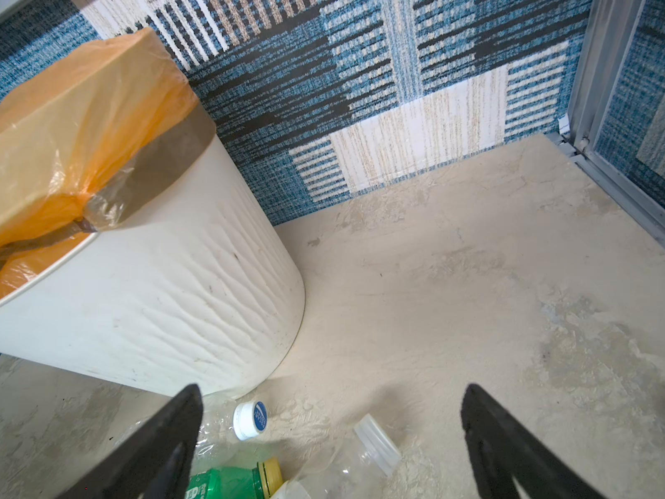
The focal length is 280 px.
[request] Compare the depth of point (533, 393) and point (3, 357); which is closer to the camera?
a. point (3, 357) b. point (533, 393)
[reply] b. point (533, 393)
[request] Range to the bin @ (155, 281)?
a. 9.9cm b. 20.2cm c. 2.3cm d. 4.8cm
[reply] b. 20.2cm
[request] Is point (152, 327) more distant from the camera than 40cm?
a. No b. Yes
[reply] a. No
